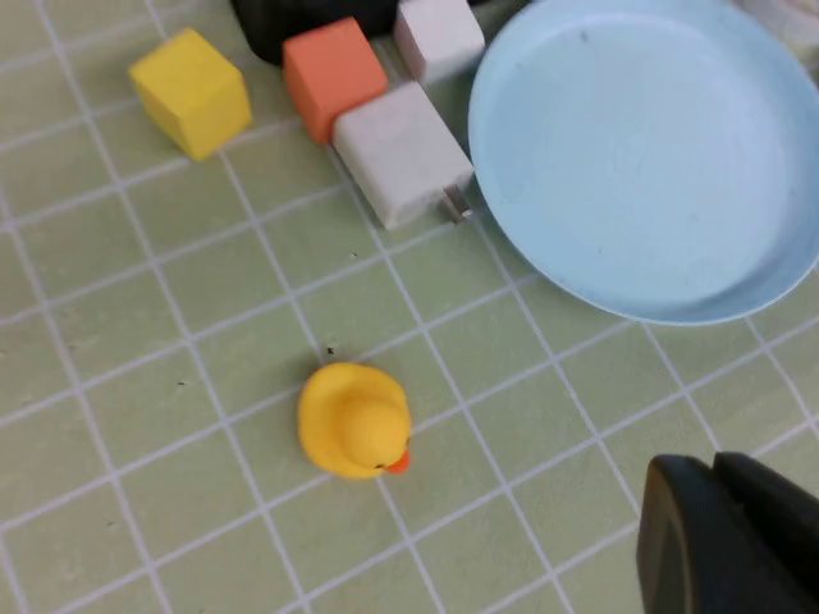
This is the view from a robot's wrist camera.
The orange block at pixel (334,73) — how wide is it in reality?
To fit around the orange block at pixel (334,73), the fingers should spread 4.4 cm.
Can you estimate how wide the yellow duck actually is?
The physical width of the yellow duck comes out to 4.7 cm.
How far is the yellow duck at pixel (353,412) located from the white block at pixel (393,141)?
The Euclidean distance from the yellow duck at pixel (353,412) to the white block at pixel (393,141) measures 12.8 cm.
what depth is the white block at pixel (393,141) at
The range from the camera to the white block at pixel (393,141) is 35.0 cm.
